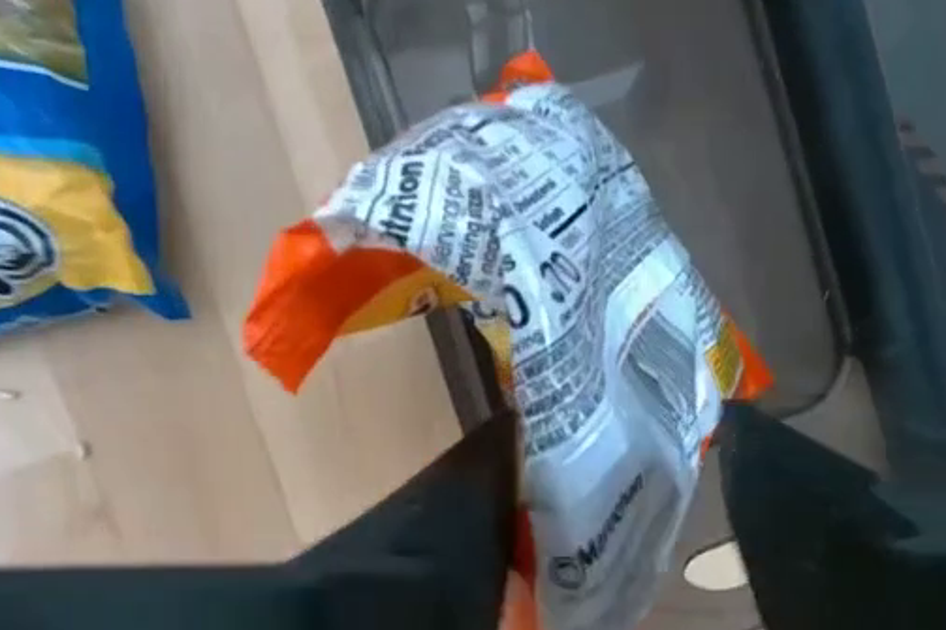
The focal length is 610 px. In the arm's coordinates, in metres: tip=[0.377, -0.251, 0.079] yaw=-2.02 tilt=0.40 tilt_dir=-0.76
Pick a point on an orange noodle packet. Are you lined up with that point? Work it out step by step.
Orange noodle packet: pixel (555, 303)
Spot straight below the gripper: (614, 441)
Error right in the image ≈ -0.013 m
Error up in the image ≈ 0.023 m
Image right, in the arm's axes = (cos(yaw), sin(yaw)) = (cos(-2.02), sin(-2.02)) = (-0.434, -0.901)
Image up, in the arm's axes = (-sin(yaw), cos(yaw)) = (0.901, -0.434)
Move = error right × image right + error up × image up = -0.013 × (-0.434, -0.901) + 0.023 × (0.901, -0.434) = (0.026, 0.002) m
Goal = tip + move = (0.377, -0.251) + (0.026, 0.002) = (0.403, -0.249) m
Distance to move = √(0.026² + 0.002²) = 0.026 m
Lined up (within 0.02 m)? 0.026 ≥ 0.02, so no
